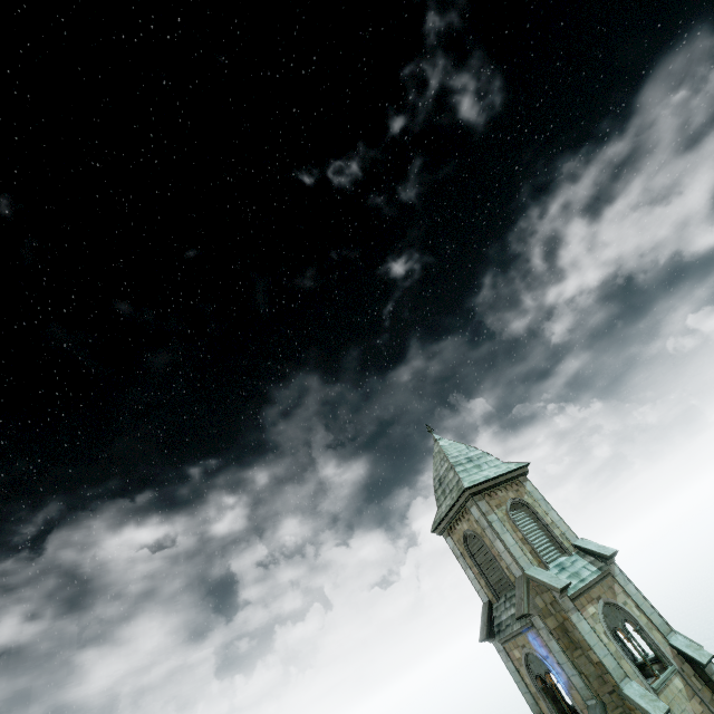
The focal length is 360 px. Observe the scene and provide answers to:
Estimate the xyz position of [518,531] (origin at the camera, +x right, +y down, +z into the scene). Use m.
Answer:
(9.19, 9.96, 20.36)

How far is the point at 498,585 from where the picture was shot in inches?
808

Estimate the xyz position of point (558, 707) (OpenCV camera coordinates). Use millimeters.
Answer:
(10541, 18366, 18688)

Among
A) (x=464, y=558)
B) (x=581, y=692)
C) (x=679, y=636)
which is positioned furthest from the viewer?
(x=464, y=558)

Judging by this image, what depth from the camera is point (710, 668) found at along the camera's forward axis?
15.8 meters

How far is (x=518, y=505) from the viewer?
2177 cm

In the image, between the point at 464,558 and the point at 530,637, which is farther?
the point at 464,558

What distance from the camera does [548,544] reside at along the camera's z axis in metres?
20.2

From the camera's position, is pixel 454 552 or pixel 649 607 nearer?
pixel 649 607

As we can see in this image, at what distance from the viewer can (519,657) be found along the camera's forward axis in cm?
1869

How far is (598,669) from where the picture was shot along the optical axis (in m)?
15.7

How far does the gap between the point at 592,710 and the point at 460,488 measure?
10.5 meters

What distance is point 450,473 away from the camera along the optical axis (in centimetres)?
2403

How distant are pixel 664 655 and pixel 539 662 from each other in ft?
17.7

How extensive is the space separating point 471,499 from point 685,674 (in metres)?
11.1

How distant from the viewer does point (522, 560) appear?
1912cm

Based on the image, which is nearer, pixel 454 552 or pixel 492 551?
pixel 492 551

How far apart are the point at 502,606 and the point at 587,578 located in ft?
15.9

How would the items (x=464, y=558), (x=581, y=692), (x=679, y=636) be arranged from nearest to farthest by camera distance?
(x=581, y=692) → (x=679, y=636) → (x=464, y=558)

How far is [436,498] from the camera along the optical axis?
25547 millimetres

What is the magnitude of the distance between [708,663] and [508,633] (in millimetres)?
8249

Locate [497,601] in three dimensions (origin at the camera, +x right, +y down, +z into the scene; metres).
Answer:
(8.06, 14.09, 20.55)

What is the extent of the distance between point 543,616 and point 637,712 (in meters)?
4.09
